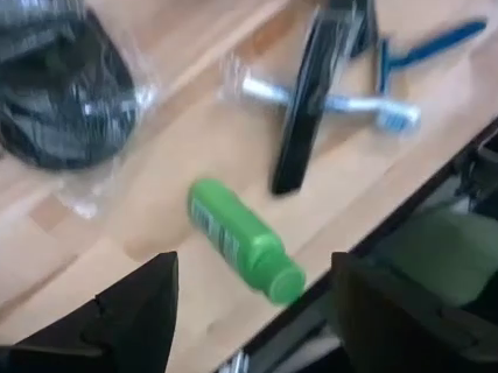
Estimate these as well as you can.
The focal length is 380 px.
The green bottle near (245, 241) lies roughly 9 centimeters from the fingertips.
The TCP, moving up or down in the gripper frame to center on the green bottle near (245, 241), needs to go 3 centimeters down.
